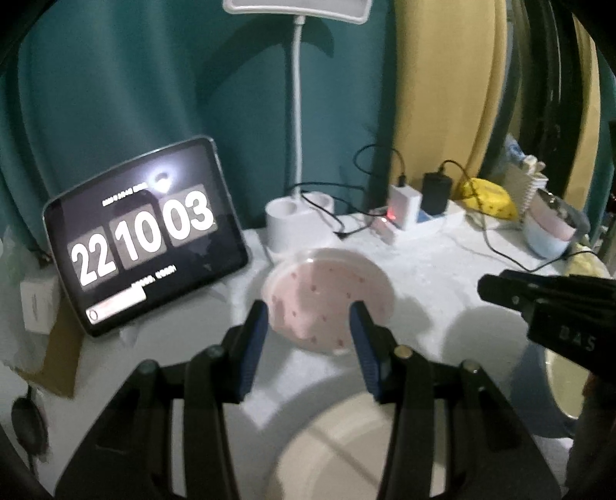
Is the pink plate @ (327, 292) more than 100 millimeters from where the picture was taken?
yes
Which is nearest the camera out of pixel (292, 446) and pixel (160, 151)? Reply in plain English.
Pixel (292, 446) is the nearer one.
Who's farther from the camera here, pixel (363, 442) or pixel (201, 197)? Reply in plain English.
My answer is pixel (201, 197).
Is pixel (463, 209) or is pixel (129, 339) the farther one from the camera? Reply in plain English.
Pixel (463, 209) is more distant.
Work out how far pixel (367, 410) is from the camera's viewpoint. I need it in mm. Roughly is fine. Reply in plain English.
154 millimeters or so.
